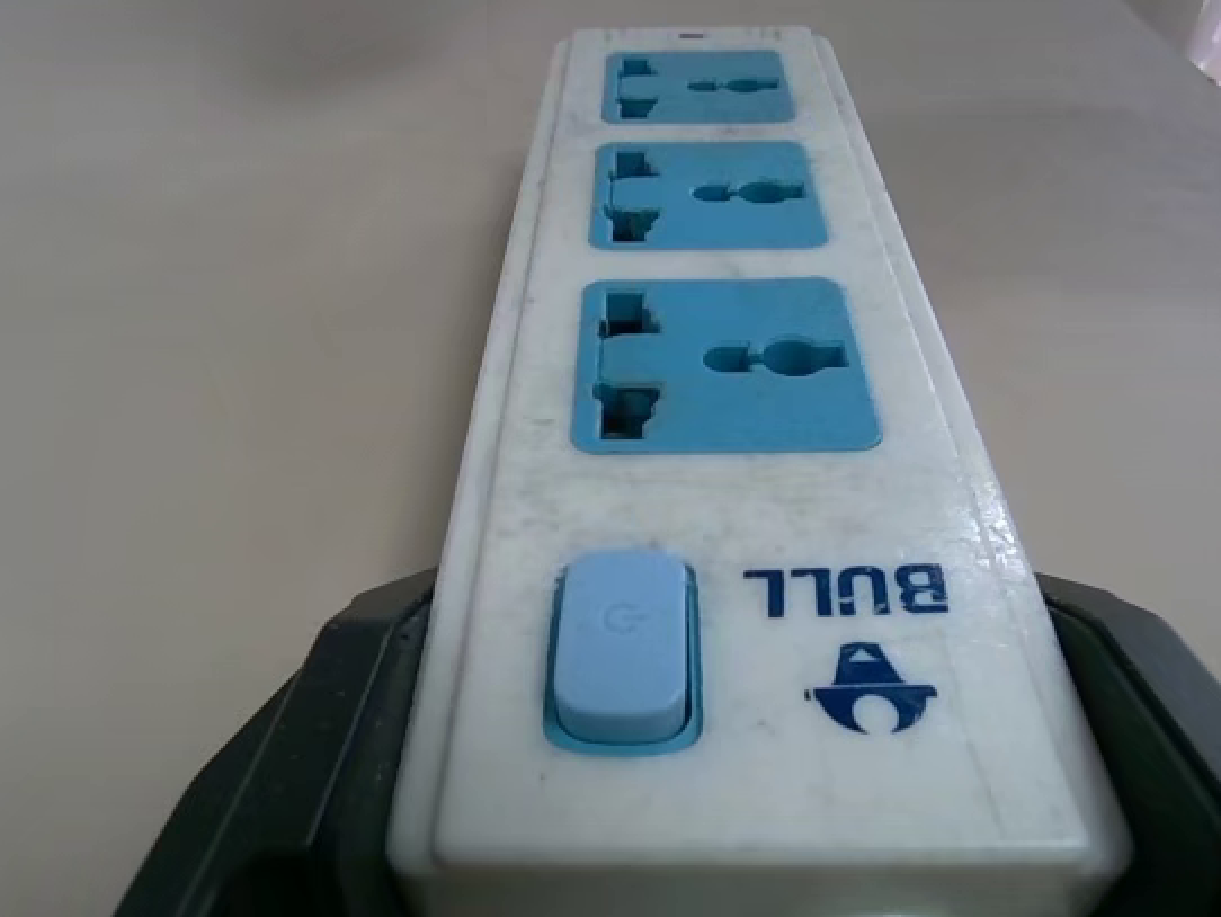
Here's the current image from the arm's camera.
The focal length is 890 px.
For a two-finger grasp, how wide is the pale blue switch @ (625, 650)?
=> 1.1 cm.
